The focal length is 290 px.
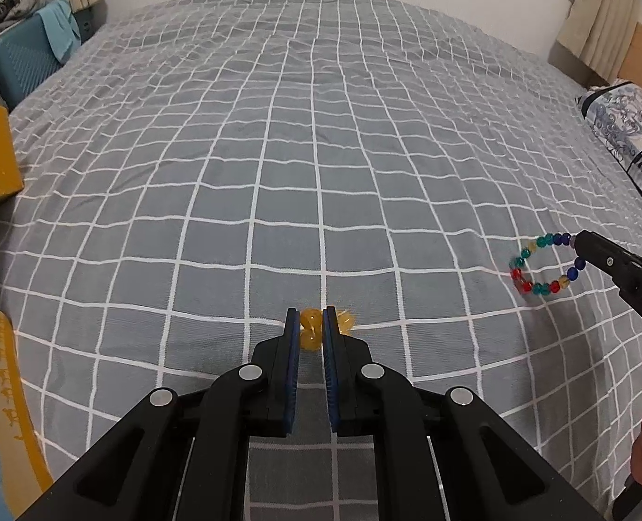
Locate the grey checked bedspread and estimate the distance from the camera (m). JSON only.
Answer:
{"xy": [312, 154], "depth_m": 0.256}

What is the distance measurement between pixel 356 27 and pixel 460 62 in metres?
0.273

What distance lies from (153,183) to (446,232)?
9.89 inches

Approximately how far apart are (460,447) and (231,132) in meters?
0.304

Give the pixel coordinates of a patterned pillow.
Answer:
(639, 140)

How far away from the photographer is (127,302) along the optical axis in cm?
15.5

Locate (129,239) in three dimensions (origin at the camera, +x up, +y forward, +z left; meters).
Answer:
(0.015, 0.181, 0.143)

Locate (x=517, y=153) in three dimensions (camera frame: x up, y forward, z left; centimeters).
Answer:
(15.7, 33.7, -29.8)

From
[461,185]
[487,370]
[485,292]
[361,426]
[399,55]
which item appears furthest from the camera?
[399,55]

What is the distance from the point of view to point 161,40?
0.465 meters

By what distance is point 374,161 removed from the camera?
10.31 inches

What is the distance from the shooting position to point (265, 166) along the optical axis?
0.237 metres

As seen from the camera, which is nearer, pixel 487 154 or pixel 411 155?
pixel 411 155

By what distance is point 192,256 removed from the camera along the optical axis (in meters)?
0.180

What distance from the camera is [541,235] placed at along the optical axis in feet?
0.775

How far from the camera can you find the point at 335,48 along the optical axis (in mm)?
461

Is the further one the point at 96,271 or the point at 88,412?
the point at 96,271

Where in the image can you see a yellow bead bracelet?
(312,324)

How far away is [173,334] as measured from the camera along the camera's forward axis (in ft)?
0.495

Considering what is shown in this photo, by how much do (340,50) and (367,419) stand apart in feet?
1.977
